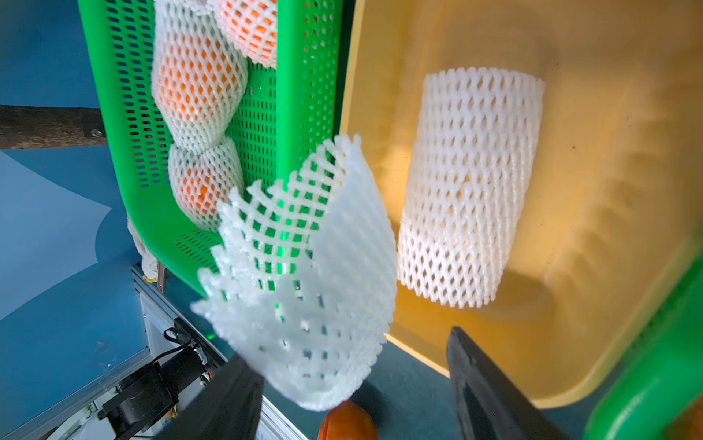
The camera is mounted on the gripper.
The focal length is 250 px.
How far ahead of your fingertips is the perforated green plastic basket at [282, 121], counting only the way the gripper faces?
8.0 centimeters

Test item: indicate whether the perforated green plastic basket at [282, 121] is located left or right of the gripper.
left

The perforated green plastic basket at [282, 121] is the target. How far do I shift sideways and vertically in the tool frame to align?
4.0 centimeters to the left, then 6.6 centimeters up

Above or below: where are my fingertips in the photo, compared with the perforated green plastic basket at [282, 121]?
below

